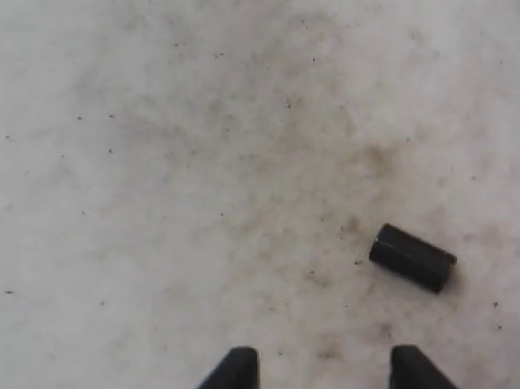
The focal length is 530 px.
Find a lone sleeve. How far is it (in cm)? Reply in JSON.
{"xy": [412, 257], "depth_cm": 21.1}
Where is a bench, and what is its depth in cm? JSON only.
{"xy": [140, 163], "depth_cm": 24.5}
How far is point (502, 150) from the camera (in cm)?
23.0
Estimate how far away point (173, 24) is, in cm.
25.9
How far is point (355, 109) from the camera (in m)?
0.24
